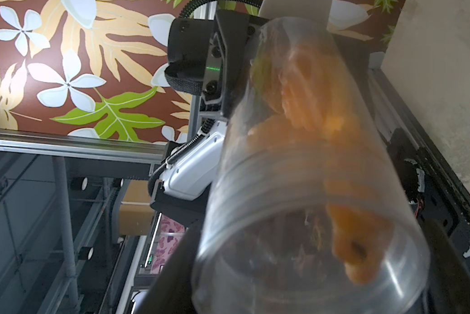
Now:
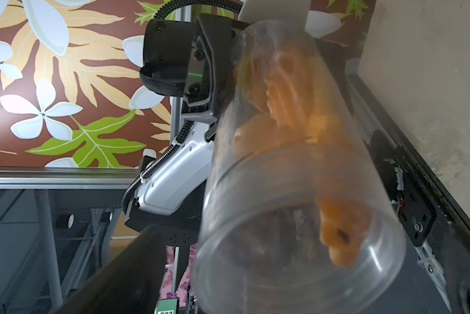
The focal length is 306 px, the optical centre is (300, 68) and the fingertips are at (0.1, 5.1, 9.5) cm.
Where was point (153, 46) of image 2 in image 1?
[177, 45]
